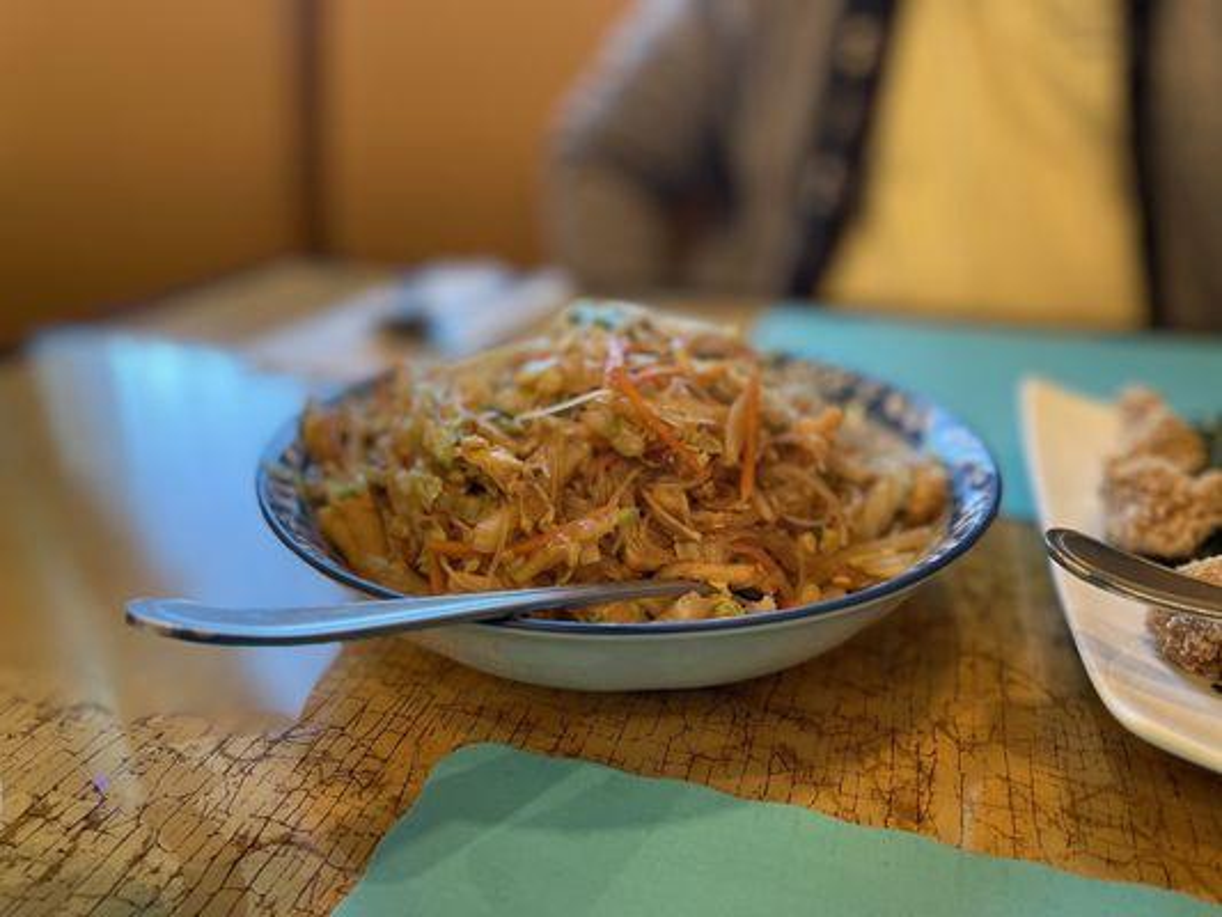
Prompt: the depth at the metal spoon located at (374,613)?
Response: 0.412 metres.

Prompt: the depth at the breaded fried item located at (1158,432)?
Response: 0.543 metres.

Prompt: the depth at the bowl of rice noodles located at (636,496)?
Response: 0.467 metres.

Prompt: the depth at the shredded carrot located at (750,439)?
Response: 0.484 metres.

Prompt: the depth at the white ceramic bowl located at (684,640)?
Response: 0.409 metres.

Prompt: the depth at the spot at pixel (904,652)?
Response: 0.479 metres.

